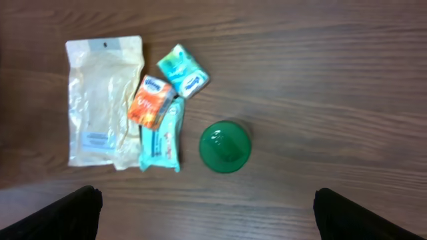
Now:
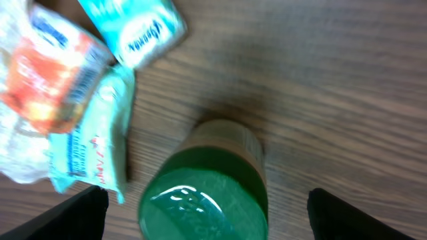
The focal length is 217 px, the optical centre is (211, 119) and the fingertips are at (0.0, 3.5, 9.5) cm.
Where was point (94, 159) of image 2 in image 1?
[166, 145]
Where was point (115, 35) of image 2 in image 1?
[179, 84]
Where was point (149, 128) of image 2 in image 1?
[191, 129]
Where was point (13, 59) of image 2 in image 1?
[135, 98]
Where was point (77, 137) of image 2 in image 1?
[157, 134]
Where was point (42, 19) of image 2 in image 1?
[149, 80]
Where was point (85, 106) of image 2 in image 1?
[162, 117]
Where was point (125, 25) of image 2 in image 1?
[184, 79]
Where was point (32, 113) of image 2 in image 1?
[144, 119]
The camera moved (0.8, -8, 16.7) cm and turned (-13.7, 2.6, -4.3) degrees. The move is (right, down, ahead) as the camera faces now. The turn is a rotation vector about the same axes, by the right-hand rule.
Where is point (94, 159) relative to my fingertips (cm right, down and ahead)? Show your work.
Same point in image 1: (166, 145)
Lens distortion: small
With the camera's turn undone = (166, 145) rotated by (13.7, -2.6, 4.3) degrees = (156, 89)
Disparity in y = 89 - 159 = -70 px
Pixels from centre = 89 - 119 = -30 px
Depth = (focal length × move down - pixels from centre × move ahead) / disparity = (217 × (-8) - (-30) × 16.7) / (-70) = (-1736 - (-501)) / (-70) = -1235 / (-70) = 17.6 cm
Right of the camera = (x - centre x) × depth / focal length = (94 - 211) × 17.6 / 217 = -9.5 cm
Down from the camera = (y - centre y) × depth / focal length = (159 - 119) × 17.6 / 217 = 3.2 cm
From the fingertips = (right, down, depth) - fingertips = (-9.5, 3.2, 17.6) - (0.0, 3.5, 9.5) = (-9.5, -0.3, 8.1) cm
Would closing now pinch that exact spot? no
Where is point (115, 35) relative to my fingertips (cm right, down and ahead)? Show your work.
Same point in image 1: (179, 84)
Lens distortion: small
With the camera's turn undone = (179, 84) rotated by (13.7, -2.6, 4.3) degrees = (171, 24)
Disparity in x = 171 - 115 = 56 px
Pixels from centre = 171 - 211 = -40 px
Depth = (focal length × move right - pixels from centre × move ahead) / disparity = (217 × 0.8 - (-40) × 16.7) / 56 = (173.6 - (-668)) / 56 = 841.6 / 56 = 15.0 cm
Right of the camera = (x - centre x) × depth / focal length = (115 - 211) × 15.0 / 217 = -6.6 cm
Down from the camera = (y - centre y) × depth / focal length = (35 - 119) × 15.0 / 217 = -5.8 cm
From the fingertips = (right, down, depth) - fingertips = (-6.6, -5.8, 15.0) - (0.0, 3.5, 9.5) = (-6.6, -9.3, 5.5) cm
Would closing now pinch that exact spot? no
